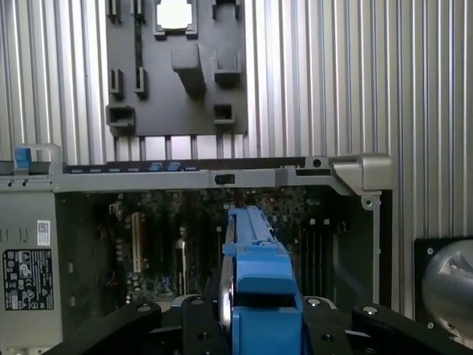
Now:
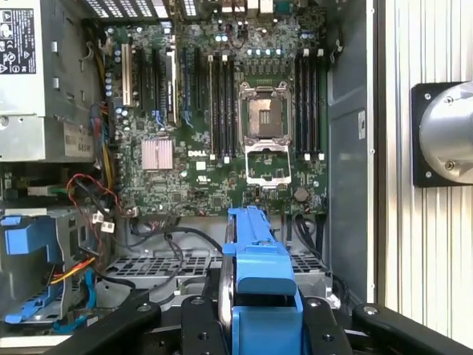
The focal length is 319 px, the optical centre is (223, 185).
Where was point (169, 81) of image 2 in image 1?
[180, 272]
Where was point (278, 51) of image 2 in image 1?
[285, 216]
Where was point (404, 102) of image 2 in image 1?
[407, 258]
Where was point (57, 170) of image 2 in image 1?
hidden
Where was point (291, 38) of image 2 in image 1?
[297, 202]
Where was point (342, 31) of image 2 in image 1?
[349, 216]
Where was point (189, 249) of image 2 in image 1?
out of view
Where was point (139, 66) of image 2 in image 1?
[148, 230]
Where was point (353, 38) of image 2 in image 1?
[360, 240]
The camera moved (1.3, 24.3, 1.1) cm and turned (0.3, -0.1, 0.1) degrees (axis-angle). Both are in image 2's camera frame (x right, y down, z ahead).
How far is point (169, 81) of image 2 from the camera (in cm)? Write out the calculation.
In image 1: (180, 272)
Lens distortion: small
With the camera's turn undone = (180, 272) rotated by (-0.3, 0.1, -0.1) degrees = (181, 274)
Parallax in y = 274 - 81 = 193 px
Pixels from centre = 274 - 185 = 89 px
Depth = (focal length * move down - pixels from centre * move ahead) / parallax = (319 * 24.3 - 89 * 1.1) / 193 = (7751.7 - 97.9) / 193 = 7653.8 / 193 = 39.7 cm
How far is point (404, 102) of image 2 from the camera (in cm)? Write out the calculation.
In image 1: (407, 258)
Lens distortion: small
With the camera's turn undone = (407, 258) rotated by (-0.3, 0.1, -0.1) degrees = (408, 260)
Parallax in y = 260 - 102 = 158 px
Pixels from centre = 260 - 185 = 75 px
Depth = (focal length * move down - pixels from centre * move ahead) / parallax = (319 * 24.3 - 75 * 1.1) / 158 = (7751.7 - 82.5) / 158 = 7669.2 / 158 = 48.5 cm
